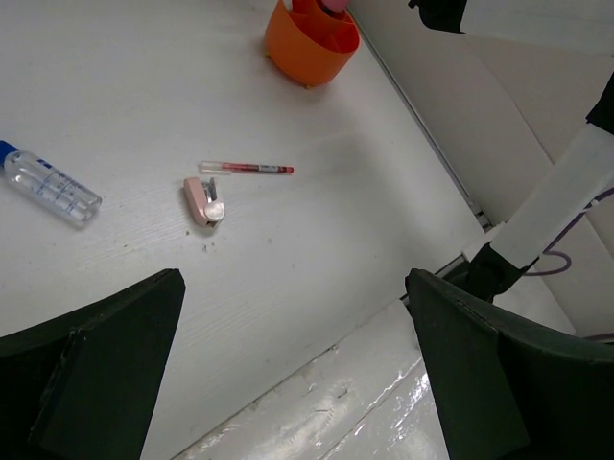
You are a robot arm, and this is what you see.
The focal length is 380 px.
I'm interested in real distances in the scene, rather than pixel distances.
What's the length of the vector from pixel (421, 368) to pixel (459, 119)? Straight line: 54.7 centimetres.
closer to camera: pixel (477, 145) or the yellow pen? The camera can't see the yellow pen from here.
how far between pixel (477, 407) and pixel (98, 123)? About 49.3 centimetres, straight-line.
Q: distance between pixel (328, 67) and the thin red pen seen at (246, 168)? About 23.7 centimetres, straight-line.
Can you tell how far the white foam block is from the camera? This image doesn't seem to have a white foam block in it.
